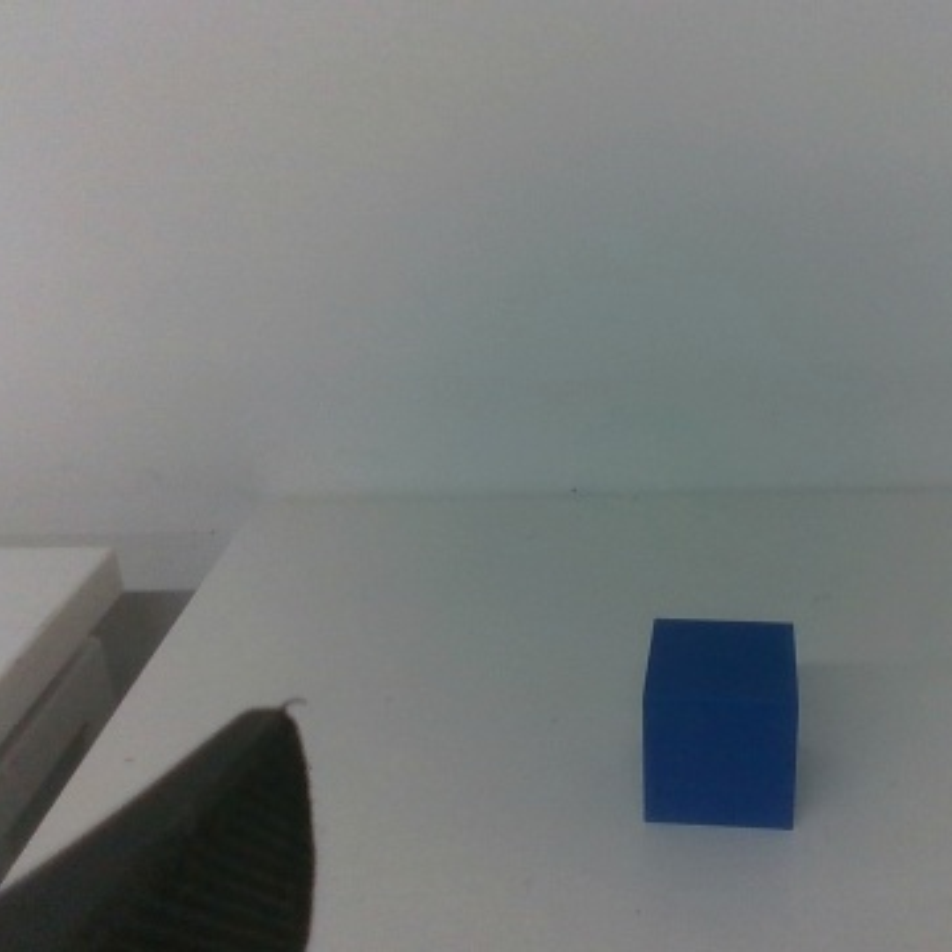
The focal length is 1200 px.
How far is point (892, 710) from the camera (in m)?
0.465
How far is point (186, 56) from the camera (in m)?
0.560
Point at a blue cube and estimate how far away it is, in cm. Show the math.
Location: (725, 720)
Endpoints: (720, 622), (720, 826)
Span in pixels = 826 − 622 = 204 px
True span ≈ 6.8 cm
Depth = focal length × true span ÷ span in pixels = 1200 × 6.8 ÷ 204 = 40.0 cm
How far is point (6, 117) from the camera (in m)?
0.572
